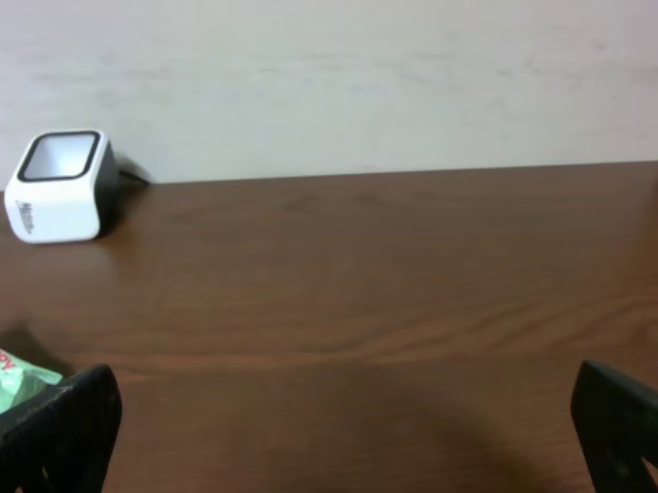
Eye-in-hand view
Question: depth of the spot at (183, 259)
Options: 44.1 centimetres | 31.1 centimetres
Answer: 44.1 centimetres

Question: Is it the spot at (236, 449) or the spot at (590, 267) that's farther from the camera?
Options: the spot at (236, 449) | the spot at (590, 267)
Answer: the spot at (590, 267)

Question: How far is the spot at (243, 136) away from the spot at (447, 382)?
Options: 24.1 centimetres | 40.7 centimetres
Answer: 40.7 centimetres

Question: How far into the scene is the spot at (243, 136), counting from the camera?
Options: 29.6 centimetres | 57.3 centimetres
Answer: 57.3 centimetres

